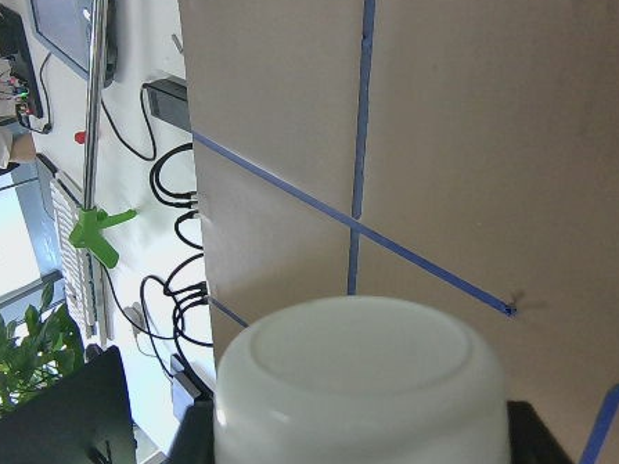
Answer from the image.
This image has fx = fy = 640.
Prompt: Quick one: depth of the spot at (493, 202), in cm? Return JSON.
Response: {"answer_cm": 45.4}

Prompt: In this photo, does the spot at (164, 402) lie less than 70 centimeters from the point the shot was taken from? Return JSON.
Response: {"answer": false}

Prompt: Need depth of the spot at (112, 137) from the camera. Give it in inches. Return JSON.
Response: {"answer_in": 39.9}

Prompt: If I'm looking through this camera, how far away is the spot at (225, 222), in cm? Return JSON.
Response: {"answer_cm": 73.1}

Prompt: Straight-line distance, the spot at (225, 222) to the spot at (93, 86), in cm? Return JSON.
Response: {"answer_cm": 29.6}

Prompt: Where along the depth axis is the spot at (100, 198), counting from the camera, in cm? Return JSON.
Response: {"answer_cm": 115.6}

